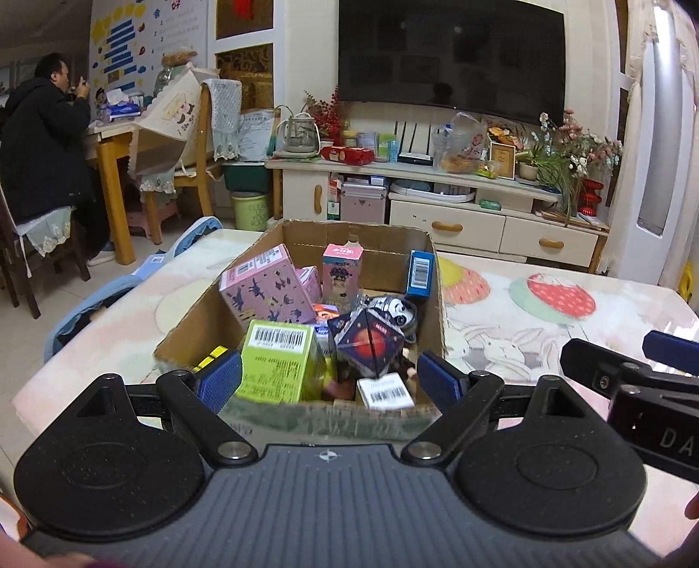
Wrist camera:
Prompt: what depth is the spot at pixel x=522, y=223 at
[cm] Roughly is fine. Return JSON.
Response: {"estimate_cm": 136}

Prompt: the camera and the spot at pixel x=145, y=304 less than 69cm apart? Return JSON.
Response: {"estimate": true}

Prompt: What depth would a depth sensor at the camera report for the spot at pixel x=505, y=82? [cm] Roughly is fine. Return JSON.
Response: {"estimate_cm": 129}

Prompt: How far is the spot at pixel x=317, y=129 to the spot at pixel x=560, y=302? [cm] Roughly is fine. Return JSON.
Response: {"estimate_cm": 135}

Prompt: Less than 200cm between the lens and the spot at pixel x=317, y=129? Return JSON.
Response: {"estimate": true}

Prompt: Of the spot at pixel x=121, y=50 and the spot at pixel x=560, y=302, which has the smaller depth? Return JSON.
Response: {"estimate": "spot at pixel x=560, y=302"}

